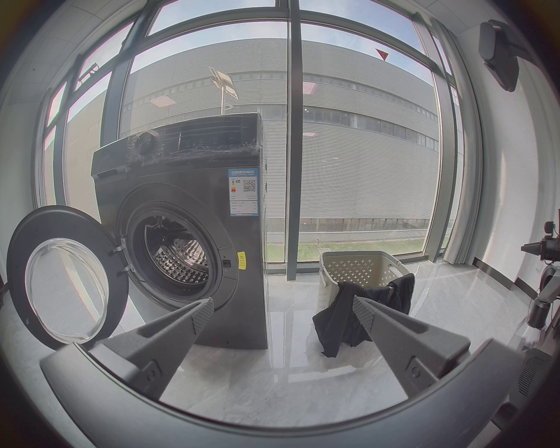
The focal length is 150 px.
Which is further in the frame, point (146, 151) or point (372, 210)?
point (372, 210)

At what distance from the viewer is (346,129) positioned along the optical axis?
2.911 feet

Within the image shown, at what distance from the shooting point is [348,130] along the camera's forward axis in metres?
0.892

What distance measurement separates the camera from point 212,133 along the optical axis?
291 mm

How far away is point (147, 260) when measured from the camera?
17.47 inches

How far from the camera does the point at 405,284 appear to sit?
460mm

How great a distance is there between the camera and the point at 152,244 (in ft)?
1.589

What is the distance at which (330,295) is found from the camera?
52.4 centimetres

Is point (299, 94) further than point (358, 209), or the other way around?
point (358, 209)

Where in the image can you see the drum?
[177,256]

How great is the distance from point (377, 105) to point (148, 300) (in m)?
1.769

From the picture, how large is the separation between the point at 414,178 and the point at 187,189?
1587mm

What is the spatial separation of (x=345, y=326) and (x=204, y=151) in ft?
2.271

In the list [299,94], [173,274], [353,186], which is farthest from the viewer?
[353,186]

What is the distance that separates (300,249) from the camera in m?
1.151

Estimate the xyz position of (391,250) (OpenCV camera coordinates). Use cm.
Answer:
(104.9, 24.2, 120.7)

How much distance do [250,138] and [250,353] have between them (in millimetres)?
787

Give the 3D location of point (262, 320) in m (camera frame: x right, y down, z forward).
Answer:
(-0.059, 0.337, 0.473)
